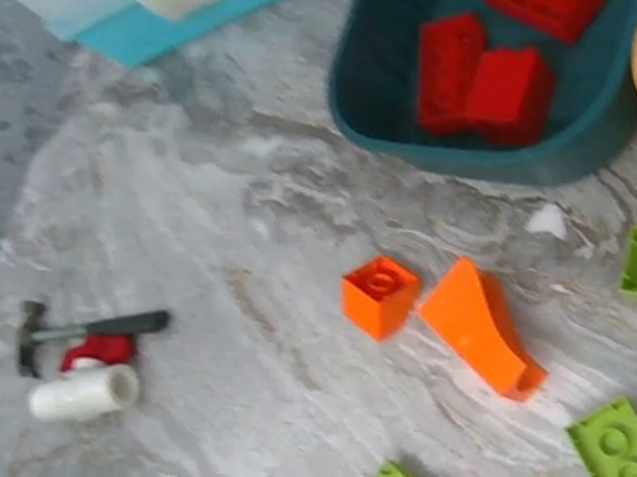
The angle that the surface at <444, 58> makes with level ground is 1°.
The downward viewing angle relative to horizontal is 48°.
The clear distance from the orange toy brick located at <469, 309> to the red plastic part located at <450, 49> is 8 centimeters.
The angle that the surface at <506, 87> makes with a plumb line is 89°.
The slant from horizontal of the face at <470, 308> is 1°.
